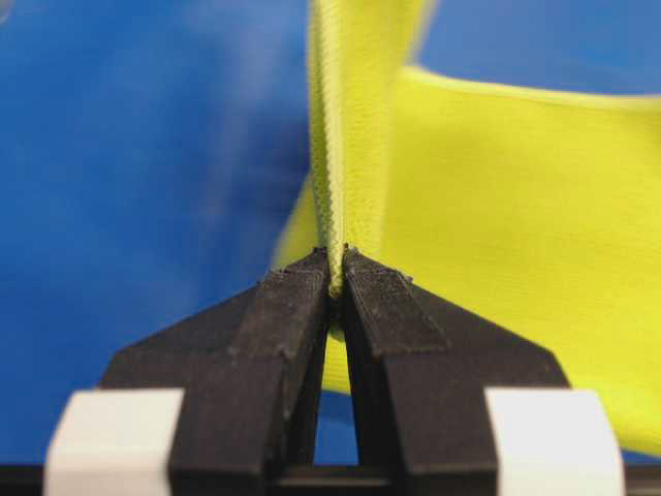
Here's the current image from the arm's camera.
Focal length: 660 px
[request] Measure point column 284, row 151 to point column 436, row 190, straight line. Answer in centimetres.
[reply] about 7.2 cm
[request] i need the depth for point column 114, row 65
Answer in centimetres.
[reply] about 33.0 cm
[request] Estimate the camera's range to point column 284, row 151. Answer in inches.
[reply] about 11.8 in
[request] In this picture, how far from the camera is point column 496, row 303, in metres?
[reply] about 0.255 m
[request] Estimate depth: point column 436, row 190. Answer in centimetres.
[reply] about 27.5 cm
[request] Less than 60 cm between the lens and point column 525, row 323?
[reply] yes
